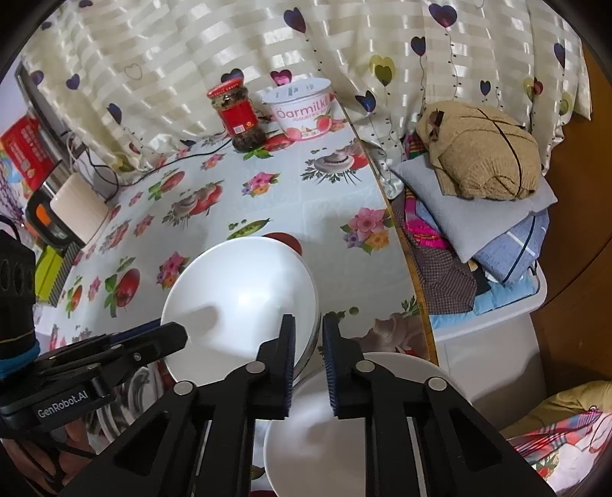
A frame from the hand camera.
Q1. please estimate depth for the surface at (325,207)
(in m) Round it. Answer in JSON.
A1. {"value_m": 0.26}

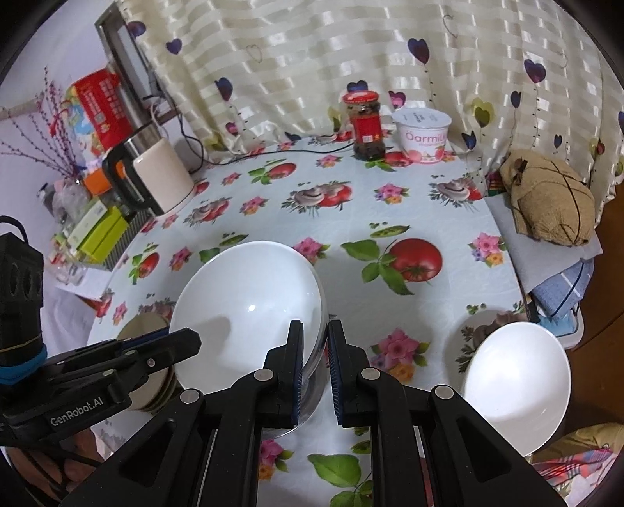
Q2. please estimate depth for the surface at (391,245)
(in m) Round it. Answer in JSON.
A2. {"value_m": 0.29}

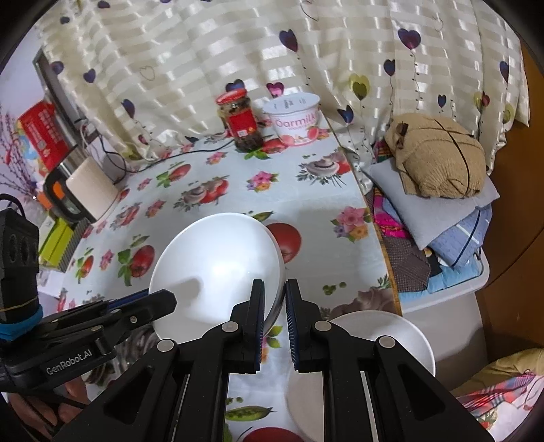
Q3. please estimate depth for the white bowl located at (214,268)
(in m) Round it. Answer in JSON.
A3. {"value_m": 0.17}

